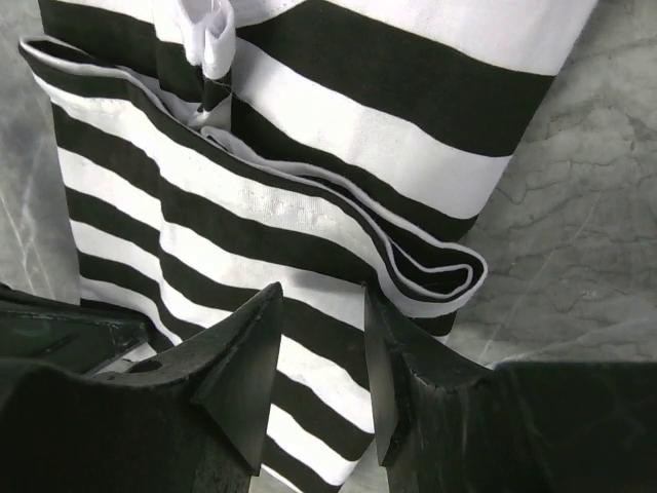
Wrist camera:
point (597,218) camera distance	10.7 centimetres
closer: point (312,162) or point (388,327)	Point (388,327)
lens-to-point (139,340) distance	23.3 centimetres
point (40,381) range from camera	3.5 centimetres
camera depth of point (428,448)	5.8 centimetres
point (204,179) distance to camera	13.8 centimetres
